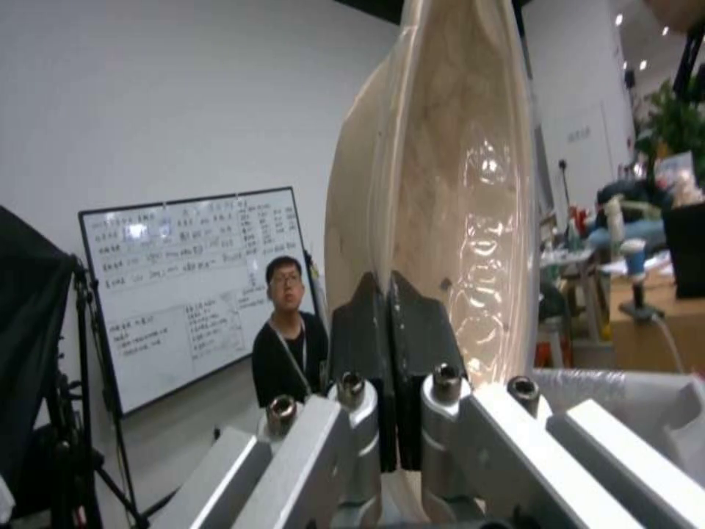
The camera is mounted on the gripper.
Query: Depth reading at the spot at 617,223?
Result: 2.11 m
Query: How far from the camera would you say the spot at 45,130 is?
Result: 2.03 m
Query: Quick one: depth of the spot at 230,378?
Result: 2.64 m
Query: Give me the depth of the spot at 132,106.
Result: 2.34 m
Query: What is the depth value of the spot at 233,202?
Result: 2.67 m
